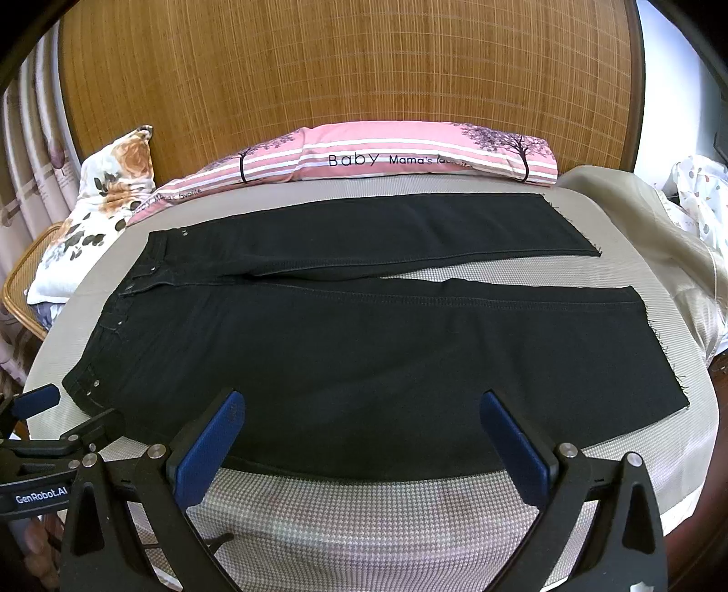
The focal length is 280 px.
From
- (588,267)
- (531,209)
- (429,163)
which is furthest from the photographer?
(429,163)

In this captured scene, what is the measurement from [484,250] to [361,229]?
0.163 metres

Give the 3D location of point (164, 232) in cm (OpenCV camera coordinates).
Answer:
(-38.3, -14.8, 43.2)

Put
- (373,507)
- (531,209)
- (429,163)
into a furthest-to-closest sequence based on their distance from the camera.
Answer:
(429,163) > (531,209) > (373,507)

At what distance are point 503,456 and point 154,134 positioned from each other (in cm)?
103.5

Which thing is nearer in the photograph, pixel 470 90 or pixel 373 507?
pixel 373 507

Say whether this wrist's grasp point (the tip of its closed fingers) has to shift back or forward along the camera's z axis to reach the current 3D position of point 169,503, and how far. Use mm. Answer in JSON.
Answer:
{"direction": "back", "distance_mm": 86}

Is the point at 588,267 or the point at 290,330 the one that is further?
the point at 588,267

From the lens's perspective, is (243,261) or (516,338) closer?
(516,338)

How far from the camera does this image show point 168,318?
0.272m

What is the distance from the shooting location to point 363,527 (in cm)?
13.1

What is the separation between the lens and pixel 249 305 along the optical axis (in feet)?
0.897

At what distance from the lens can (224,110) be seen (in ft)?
1.790

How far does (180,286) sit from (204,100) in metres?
0.606

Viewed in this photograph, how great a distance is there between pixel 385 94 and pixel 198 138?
1.756 ft

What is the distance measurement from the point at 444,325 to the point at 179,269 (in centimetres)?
35.8

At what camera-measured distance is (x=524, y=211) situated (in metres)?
0.386

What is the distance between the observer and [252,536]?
125mm

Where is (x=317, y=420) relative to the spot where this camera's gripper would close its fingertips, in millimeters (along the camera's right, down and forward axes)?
(-32, 43, 57)

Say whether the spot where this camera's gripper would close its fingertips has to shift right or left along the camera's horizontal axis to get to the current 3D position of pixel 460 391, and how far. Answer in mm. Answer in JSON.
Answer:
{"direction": "right", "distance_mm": 71}

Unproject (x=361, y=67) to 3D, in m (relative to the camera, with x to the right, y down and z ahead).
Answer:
(0.000, -0.564, 0.474)

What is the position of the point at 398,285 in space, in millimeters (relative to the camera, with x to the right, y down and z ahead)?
(37, -23, 279)

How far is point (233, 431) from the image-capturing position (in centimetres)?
9.6

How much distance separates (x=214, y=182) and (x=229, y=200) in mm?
82

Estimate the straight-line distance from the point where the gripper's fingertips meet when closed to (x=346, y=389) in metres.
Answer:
0.077

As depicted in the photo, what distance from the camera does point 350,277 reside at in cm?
29.4

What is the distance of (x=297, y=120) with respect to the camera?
58.3cm
